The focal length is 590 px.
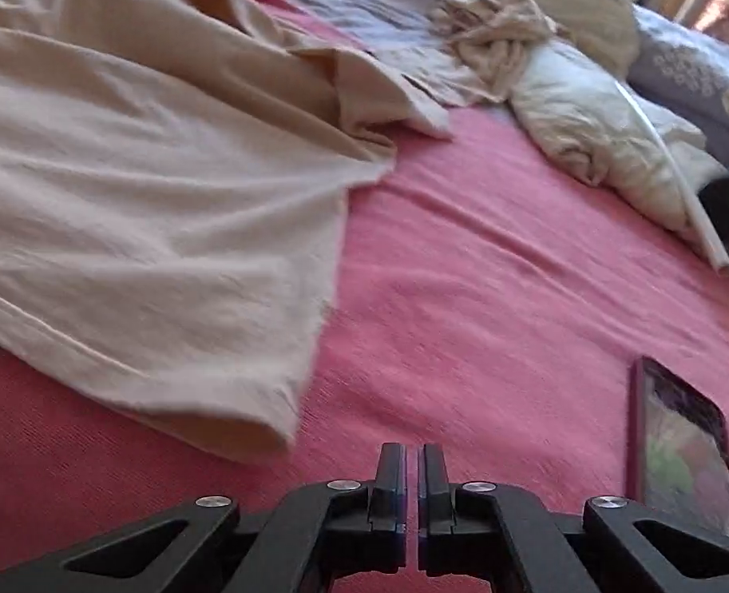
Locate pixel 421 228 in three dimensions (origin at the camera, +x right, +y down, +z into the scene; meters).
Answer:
(0.035, -0.042, 0.361)

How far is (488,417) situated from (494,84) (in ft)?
1.782

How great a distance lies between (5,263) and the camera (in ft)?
0.616

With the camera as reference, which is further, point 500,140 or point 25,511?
point 500,140

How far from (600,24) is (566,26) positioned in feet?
0.243

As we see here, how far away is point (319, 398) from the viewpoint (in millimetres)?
227

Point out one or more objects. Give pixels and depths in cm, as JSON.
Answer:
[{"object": "pink-cased phone", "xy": [681, 439], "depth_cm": 28.6}]

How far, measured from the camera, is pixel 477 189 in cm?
44.4

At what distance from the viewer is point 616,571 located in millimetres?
69

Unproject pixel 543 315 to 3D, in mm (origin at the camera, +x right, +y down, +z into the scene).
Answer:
(107, 11, 344)

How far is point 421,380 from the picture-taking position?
0.258 meters

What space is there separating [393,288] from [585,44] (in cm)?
83.0

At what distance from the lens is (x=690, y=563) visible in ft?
0.221

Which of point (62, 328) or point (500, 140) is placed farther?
point (500, 140)

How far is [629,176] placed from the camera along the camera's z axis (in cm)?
59.5

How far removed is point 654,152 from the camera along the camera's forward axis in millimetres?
618

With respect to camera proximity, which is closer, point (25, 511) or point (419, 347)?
point (25, 511)

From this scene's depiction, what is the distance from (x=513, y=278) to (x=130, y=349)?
244 millimetres
